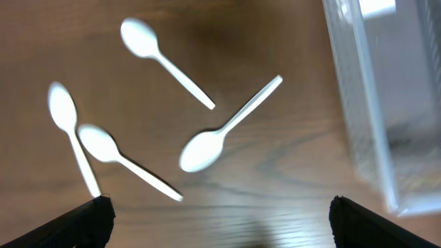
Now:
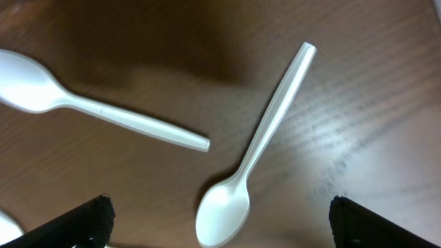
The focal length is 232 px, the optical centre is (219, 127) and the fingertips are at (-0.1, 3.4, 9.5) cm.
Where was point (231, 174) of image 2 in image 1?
[216, 131]
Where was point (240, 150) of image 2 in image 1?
[226, 119]
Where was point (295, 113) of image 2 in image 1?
[260, 112]
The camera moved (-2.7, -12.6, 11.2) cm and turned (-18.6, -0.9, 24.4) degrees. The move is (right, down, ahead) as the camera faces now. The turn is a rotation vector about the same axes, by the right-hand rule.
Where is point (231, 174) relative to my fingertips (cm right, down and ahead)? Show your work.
Match in image 1: (216, 131)
Lens distortion: small
Corrected for the turn = (216, 131) rotated by (18.6, 0.9, -24.4) degrees = (205, 56)
Parallax in y = 56 - 174 = -118 px
Pixels from centre = 56 - 127 = -71 px
Depth = (focal length * move down - pixels from centre * move ahead) / parallax = (232 * (-12.6) - (-71) * 11.2) / (-118) = (-2923.2 - (-795.2)) / (-118) = -2128 / (-118) = 18.0 cm
Right of the camera = (x - centre x) * depth / focal length = (231 - 219) * 18.0 / 232 = 0.9 cm
Down from the camera = (y - centre y) * depth / focal length = (174 - 127) * 18.0 / 232 = 3.6 cm
Offset = (right, down, depth) - fingertips = (0.9, 3.6, 18.0) - (-0.1, 3.4, 9.5) = (1.0, 0.2, 8.5) cm
Would closing now pinch that exact spot? no
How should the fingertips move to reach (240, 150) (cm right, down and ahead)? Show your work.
Match in image 1: (226, 119)
Lens distortion: small
Corrected for the turn = (226, 119) rotated by (18.6, 0.9, -24.4) degrees = (209, 39)
Parallax in y = 39 - 150 = -111 px
Pixels from centre = 39 - 127 = -88 px
Depth = (focal length * move down - pixels from centre * move ahead) / parallax = (232 * (-12.6) - (-88) * 11.2) / (-111) = (-2923.2 - (-985.6)) / (-111) = -1937.6 / (-111) = 17.5 cm
Right of the camera = (x - centre x) * depth / focal length = (240 - 219) * 17.5 / 232 = 1.6 cm
Down from the camera = (y - centre y) * depth / focal length = (150 - 127) * 17.5 / 232 = 1.7 cm
Offset = (right, down, depth) - fingertips = (1.6, 1.7, 17.5) - (-0.1, 3.4, 9.5) = (1.7, -1.7, 8.0) cm
Would closing now pinch that exact spot? no
